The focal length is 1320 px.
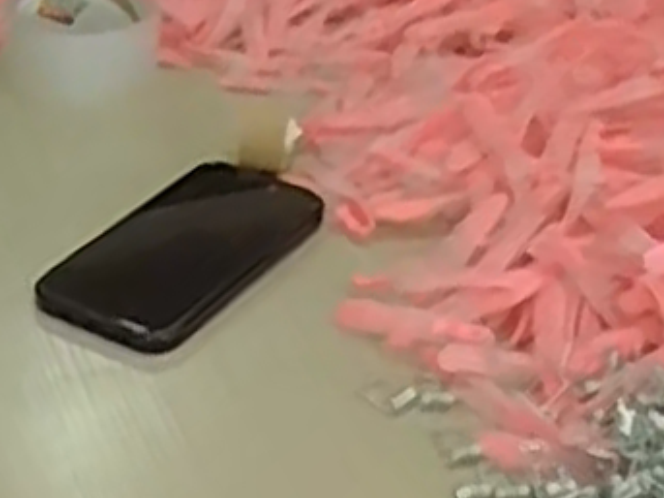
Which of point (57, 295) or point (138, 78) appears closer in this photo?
point (57, 295)

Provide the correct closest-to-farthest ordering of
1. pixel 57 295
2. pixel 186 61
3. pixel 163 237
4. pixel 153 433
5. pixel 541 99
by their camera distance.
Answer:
pixel 153 433, pixel 57 295, pixel 163 237, pixel 541 99, pixel 186 61

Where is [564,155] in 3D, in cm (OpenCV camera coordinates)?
(11.5, -4.6, 65.5)

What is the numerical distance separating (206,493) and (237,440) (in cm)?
3.2

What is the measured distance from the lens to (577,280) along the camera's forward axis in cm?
59.4

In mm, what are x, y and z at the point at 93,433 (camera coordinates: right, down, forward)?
(-93, 72, 514)

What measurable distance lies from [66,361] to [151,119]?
0.246 m

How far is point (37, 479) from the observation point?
488 millimetres

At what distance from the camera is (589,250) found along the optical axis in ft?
1.977

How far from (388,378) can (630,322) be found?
105mm

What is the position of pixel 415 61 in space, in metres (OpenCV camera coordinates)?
(0.053, -0.120, 0.843)

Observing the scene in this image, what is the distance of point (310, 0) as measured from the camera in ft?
2.959

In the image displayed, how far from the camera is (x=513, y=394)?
550 mm

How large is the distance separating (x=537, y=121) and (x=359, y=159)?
9.6 centimetres

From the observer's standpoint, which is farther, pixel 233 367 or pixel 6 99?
pixel 6 99

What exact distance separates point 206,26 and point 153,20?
8.2 cm

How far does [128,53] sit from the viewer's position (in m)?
0.795

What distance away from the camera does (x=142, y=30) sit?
78.7cm

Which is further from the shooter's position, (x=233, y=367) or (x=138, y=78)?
(x=138, y=78)

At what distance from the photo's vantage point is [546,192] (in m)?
0.639

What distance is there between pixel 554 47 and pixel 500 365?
0.254 metres

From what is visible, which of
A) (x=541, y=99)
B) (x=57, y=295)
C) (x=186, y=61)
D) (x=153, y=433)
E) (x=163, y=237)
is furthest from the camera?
(x=186, y=61)

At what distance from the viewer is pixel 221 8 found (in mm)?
881
